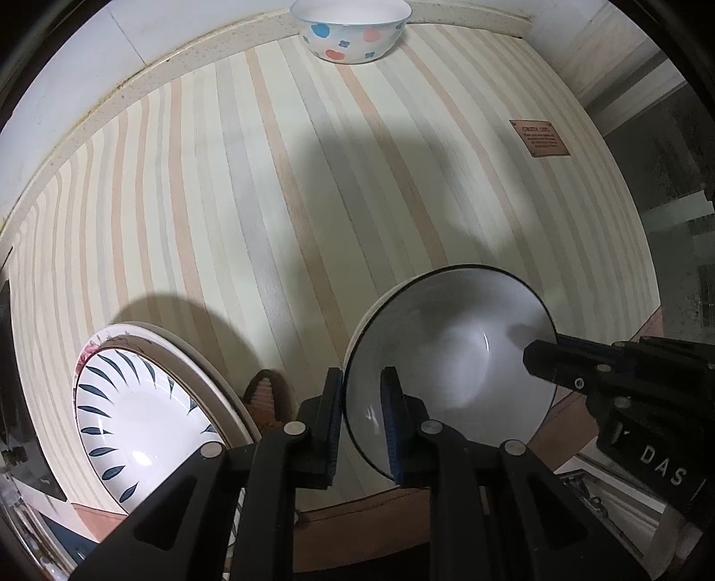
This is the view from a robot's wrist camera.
Q: Locate a brown label and estimate the distance from the camera (centimetres).
A: 538,138, 19.5 cm
Q: Please verify whether the lens is less than 30 cm from the striped tablecloth at 277,187.
A: yes
